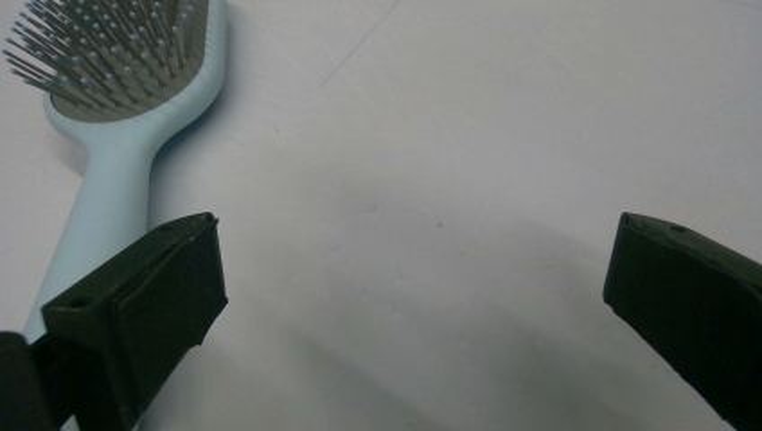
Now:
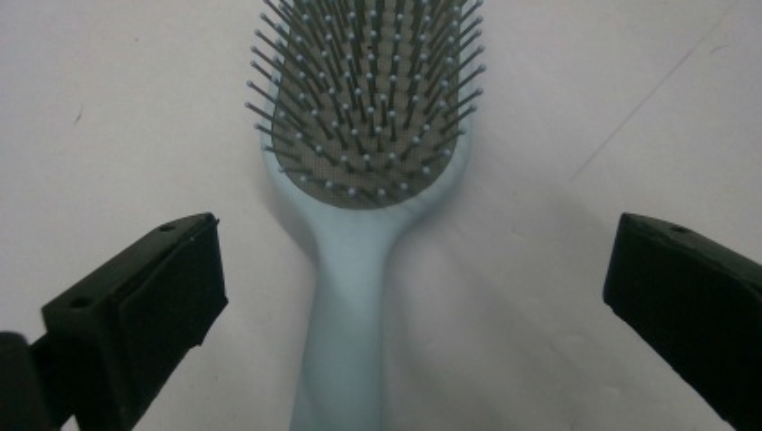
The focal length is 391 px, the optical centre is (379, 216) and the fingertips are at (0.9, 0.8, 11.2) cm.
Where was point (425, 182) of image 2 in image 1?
[175, 89]
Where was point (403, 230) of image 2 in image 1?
[166, 134]
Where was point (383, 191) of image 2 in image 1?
[139, 102]
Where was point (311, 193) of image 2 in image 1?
[80, 118]
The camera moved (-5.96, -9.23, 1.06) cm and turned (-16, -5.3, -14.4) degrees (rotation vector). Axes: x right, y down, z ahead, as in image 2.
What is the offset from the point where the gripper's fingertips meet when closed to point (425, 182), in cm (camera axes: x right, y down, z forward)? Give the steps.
Match in image 1: (175, 89)
Lens distortion: small
Without the rotation = (175, 89) rotated by (16, 5.3, 14.4) degrees = (247, -89)
Disparity in y = -89 − 182 = -271 px
Pixels from centre = -89 − 216 = -305 px
Depth = (focal length × move down − pixels from centre × move ahead) ÷ disparity = (391 × (-9.23) − (-305) × 1.06) ÷ (-271) = (-3608.93 − (-323.3)) ÷ (-271) = -3285.63 ÷ (-271) = 12.1 cm
Right of the camera = (x − centre x) × depth ÷ focal length = (425 − 379) × 12.1 ÷ 391 = 1.4 cm
Down from the camera = (y − centre y) × depth ÷ focal length = (182 − 216) × 12.1 ÷ 391 = -1.1 cm
Offset = (right, down, depth) − fingertips = (1.4, -1.1, 12.1) − (0.9, 0.8, 11.2) = (0.5, -1.9, 0.9) cm
Would the fingertips close on that exact spot? maybe
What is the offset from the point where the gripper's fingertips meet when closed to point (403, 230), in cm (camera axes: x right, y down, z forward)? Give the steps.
Match in image 1: (166, 134)
Lens distortion: small
Without the rotation = (166, 134) rotated by (16, 5.3, 14.4) degrees = (231, -35)
Disparity in y = -35 − 230 = -265 px
Pixels from centre = -35 − 216 = -251 px
Depth = (focal length × move down − pixels from centre × move ahead) ÷ disparity = (391 × (-9.23) − (-251) × 1.06) ÷ (-265) = (-3608.93 − (-266.06)) ÷ (-265) = -3342.87 ÷ (-265) = 12.6 cm
Right of the camera = (x − centre x) × depth ÷ focal length = (403 − 379) × 12.6 ÷ 391 = 0.8 cm
Down from the camera = (y − centre y) × depth ÷ focal length = (230 − 216) × 12.6 ÷ 391 = 0.5 cm
Offset = (right, down, depth) − fingertips = (0.8, 0.5, 12.6) − (0.9, 0.8, 11.2) = (-0.1, -0.3, 1.4) cm
Would the fingertips close on that exact spot? maybe
